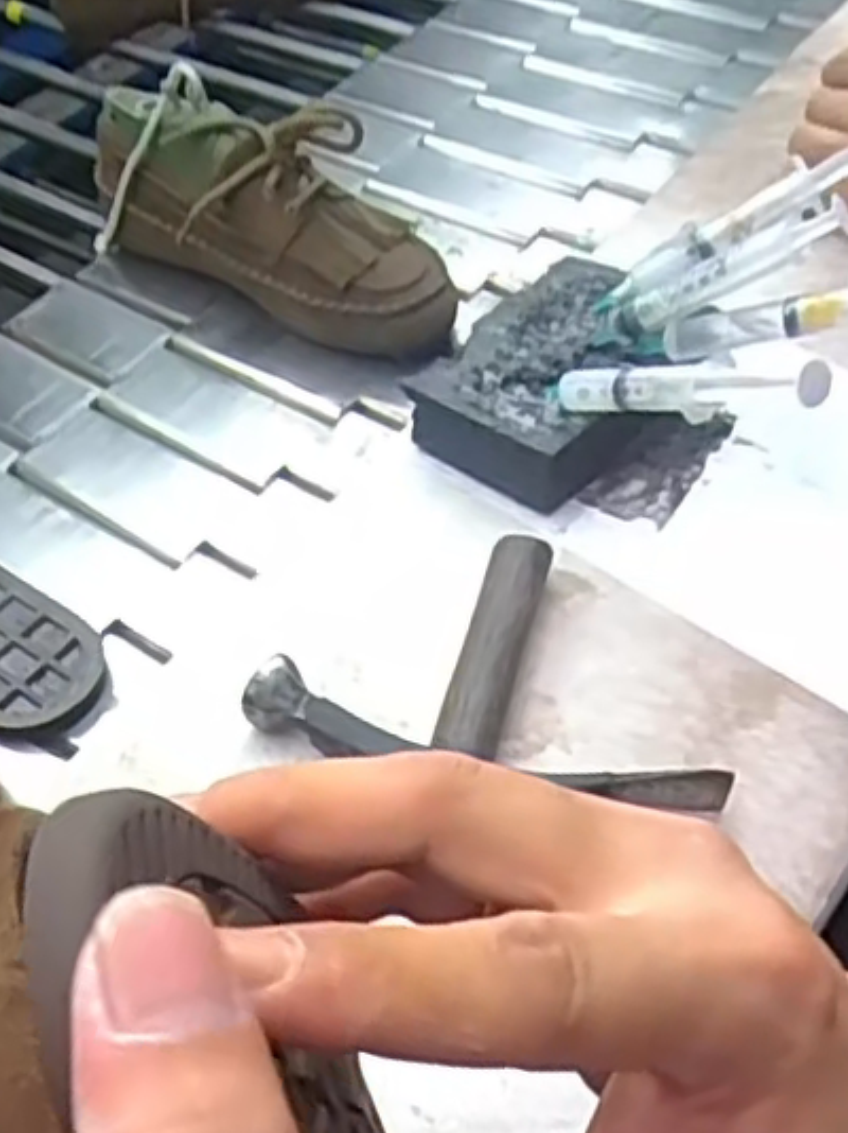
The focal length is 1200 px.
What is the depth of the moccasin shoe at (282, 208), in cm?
68.8
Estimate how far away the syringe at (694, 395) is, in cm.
45.4
